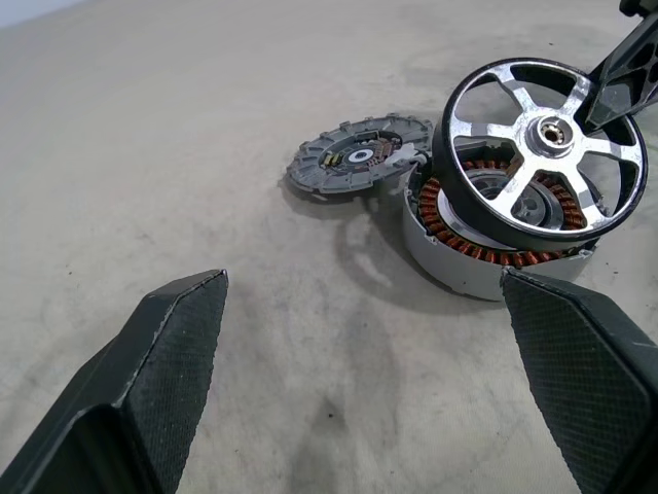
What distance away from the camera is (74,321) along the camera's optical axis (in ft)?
0.661

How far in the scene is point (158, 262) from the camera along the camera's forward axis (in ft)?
0.736

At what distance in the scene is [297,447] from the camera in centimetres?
15.5

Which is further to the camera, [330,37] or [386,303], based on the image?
[330,37]

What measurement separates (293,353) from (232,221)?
0.319 ft

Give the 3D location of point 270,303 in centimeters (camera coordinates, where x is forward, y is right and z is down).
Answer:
(20.1, -2.9, 2.7)

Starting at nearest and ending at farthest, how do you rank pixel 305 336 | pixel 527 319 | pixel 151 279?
pixel 527 319
pixel 305 336
pixel 151 279

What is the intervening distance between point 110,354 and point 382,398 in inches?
4.86

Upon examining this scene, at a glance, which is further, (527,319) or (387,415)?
(387,415)

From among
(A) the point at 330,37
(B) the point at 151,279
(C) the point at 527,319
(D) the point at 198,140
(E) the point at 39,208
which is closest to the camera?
(C) the point at 527,319

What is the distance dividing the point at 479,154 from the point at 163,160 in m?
0.213

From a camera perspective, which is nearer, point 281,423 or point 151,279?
point 281,423

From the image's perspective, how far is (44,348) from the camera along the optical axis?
193mm

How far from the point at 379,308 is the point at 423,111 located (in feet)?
0.596

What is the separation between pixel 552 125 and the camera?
175 millimetres

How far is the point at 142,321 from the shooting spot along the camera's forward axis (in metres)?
0.071

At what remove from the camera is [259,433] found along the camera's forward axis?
15.9 cm

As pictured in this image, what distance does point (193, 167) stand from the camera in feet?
0.928

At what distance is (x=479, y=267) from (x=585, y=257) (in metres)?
0.045

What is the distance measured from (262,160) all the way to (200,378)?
0.217 meters

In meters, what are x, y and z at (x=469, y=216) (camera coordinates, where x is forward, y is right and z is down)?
(0.182, 0.063, -0.014)

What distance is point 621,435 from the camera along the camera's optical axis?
0.061 m

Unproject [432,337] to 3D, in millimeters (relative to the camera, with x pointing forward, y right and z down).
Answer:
(181, 46, 40)
